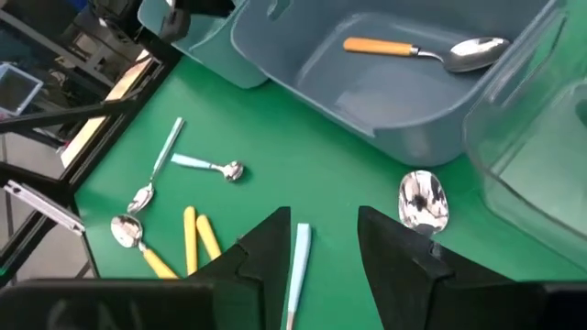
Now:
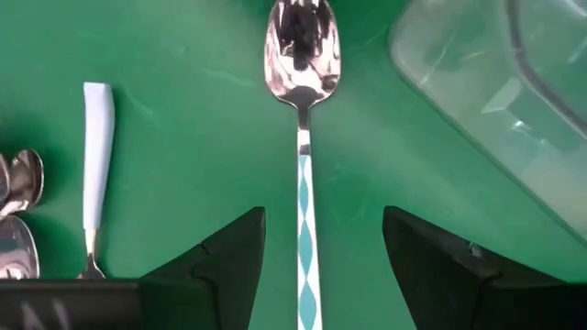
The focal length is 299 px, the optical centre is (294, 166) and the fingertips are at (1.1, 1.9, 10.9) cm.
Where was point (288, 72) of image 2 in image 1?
[414, 215]
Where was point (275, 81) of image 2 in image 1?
[406, 220]
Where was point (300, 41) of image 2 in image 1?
[419, 197]
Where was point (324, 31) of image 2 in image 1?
[434, 191]
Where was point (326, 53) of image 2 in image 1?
[437, 203]
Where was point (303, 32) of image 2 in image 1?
[420, 192]
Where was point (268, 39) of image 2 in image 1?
[400, 197]
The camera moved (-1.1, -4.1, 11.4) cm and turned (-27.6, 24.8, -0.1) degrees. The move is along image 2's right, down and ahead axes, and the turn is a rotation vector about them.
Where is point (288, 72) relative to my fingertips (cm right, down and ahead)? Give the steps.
Same point in image 1: (414, 215)
Lens distortion: small
With the camera's turn undone = (414, 215) rotated by (27.6, -24.8, 0.1) degrees = (278, 67)
Parallax in x = 278 − 288 = -10 px
Pixels from centre = 278 − 294 = -16 px
Depth = (focal length × move right − pixels from centre × move ahead) ÷ parallax = (299 × (-1.1) − (-16) × 11.4) ÷ (-10) = (-328.9 − (-182.4)) ÷ (-10) = -146.5 ÷ (-10) = 14.7 cm
Right of the camera = (x − centre x) × depth ÷ focal length = (288 − 294) × 14.7 ÷ 299 = -0.3 cm
Down from the camera = (y − centre y) × depth ÷ focal length = (72 − 166) × 14.7 ÷ 299 = -4.6 cm
From the fingertips = (right, down, depth) − fingertips = (-0.3, -4.6, 14.7) − (1.1, 1.9, 10.9) = (-1.4, -6.5, 3.8) cm
Would closing now pinch that exact spot? no
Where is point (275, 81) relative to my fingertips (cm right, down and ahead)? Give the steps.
Same point in image 1: (406, 220)
Lens distortion: small
With the camera's turn undone = (406, 220) rotated by (27.6, -24.8, 0.1) degrees = (271, 71)
Parallax in y = 71 − 81 = -10 px
Pixels from centre = 71 − 166 = -95 px
Depth = (focal length × move down − pixels from centre × move ahead) ÷ parallax = (299 × (-4.1) − (-95) × 11.4) ÷ (-10) = (-1225.9 − (-1083)) ÷ (-10) = -142.9 ÷ (-10) = 14.3 cm
Right of the camera = (x − centre x) × depth ÷ focal length = (275 − 294) × 14.3 ÷ 299 = -0.9 cm
Down from the camera = (y − centre y) × depth ÷ focal length = (81 − 166) × 14.3 ÷ 299 = -4.1 cm
From the fingertips = (right, down, depth) − fingertips = (-0.9, -4.1, 14.3) − (1.1, 1.9, 10.9) = (-2.0, -6.0, 3.4) cm
Would closing now pinch that exact spot? no
